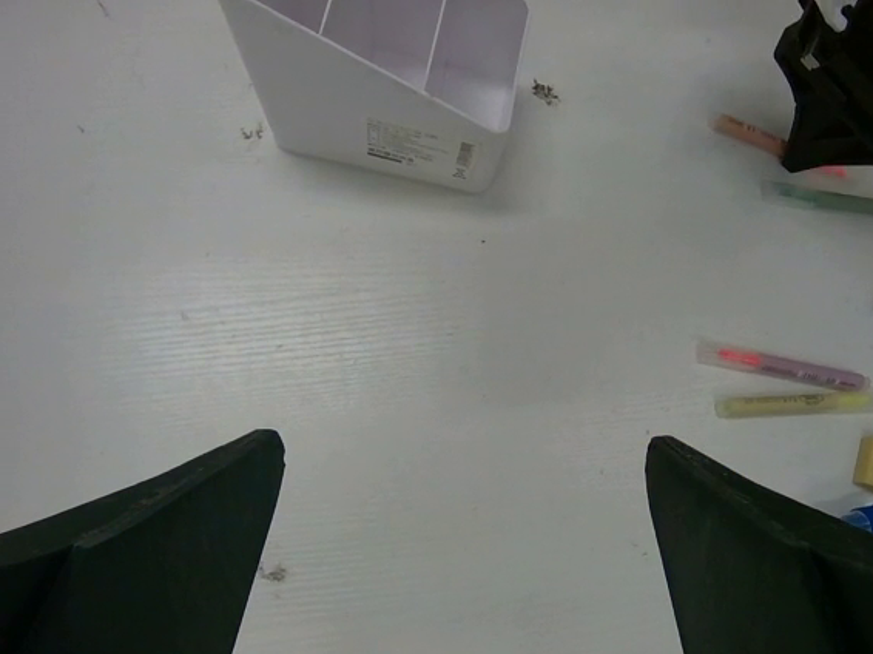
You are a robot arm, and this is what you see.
Ignoring sideways offset, the pink pen near (721, 355) is ahead of the fingertips along the tool axis by 17.9cm.
The axial distance from the jaws to the white divided box near (394, 85) is 22.2cm.
In this image, the yellow pen near (805, 404) sits on the gripper's right.
Right now, the green pen near (816, 198) is 39.8cm from the gripper tips.
